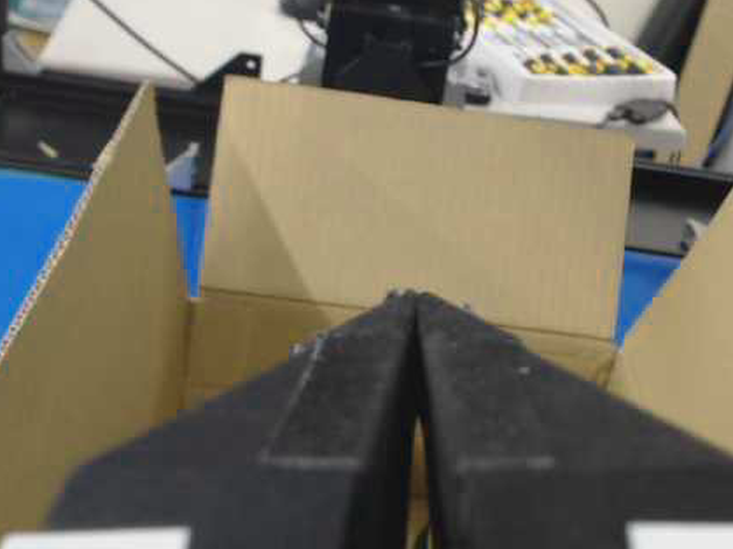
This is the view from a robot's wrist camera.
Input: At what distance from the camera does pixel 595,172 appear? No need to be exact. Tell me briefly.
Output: 474mm, roughly.
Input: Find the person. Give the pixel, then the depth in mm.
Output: No person in view, so I can't say.
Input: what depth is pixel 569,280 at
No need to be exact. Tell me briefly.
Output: Pixel 569,280 sits about 489mm away.
